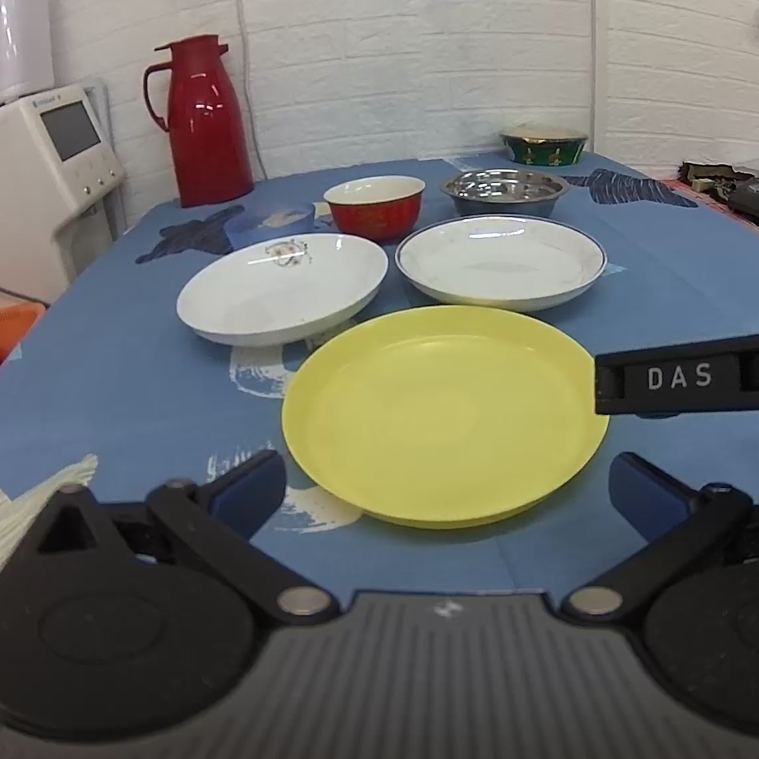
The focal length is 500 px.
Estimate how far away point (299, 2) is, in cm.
71.3
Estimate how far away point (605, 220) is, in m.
0.565
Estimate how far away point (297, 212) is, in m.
0.643
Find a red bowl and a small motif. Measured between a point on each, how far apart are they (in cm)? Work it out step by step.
Red bowl: pixel (376, 206), depth ~ 47.4 cm
Small motif: pixel (288, 254), depth ~ 46.1 cm
Offset in the image plane ~ 9.7 cm
Depth offset = 47.4 - 46.1 = 1.3 cm
Total distance = sqrt(offset in the image plane**2 + depth offset**2) = sqrt(9.7**2 + 1.3**2) = 9.8 cm
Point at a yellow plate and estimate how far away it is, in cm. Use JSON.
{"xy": [443, 415], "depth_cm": 28.5}
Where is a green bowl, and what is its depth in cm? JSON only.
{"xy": [543, 145], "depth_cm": 79.7}
